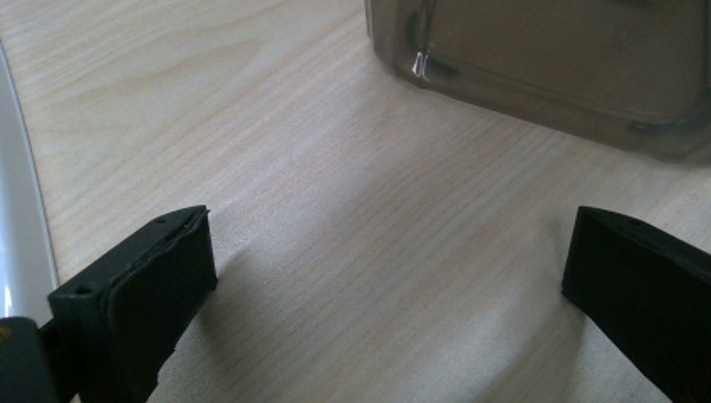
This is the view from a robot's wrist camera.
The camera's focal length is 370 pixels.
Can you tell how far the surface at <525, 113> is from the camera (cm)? 12.5
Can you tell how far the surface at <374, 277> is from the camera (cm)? 10.2
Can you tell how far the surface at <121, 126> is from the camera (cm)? 12.4
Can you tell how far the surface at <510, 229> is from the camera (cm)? 10.7
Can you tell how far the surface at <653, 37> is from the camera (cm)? 13.9
